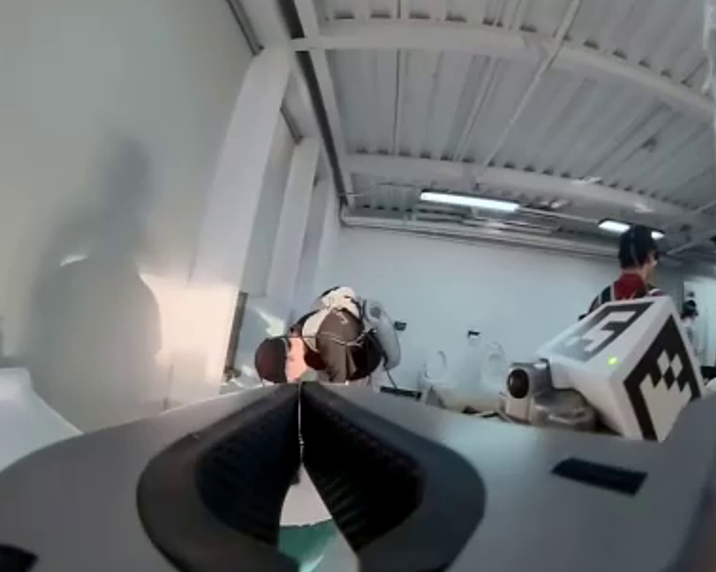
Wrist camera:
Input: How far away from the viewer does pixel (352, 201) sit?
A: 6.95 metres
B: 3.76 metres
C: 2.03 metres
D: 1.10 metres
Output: B
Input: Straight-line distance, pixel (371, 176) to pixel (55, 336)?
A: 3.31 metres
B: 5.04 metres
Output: A
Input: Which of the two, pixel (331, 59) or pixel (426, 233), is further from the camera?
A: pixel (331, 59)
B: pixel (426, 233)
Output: B
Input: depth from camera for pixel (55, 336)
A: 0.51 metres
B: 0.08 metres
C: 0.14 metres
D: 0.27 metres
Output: A
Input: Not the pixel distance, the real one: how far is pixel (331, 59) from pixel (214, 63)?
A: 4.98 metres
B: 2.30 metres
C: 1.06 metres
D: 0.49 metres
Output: C
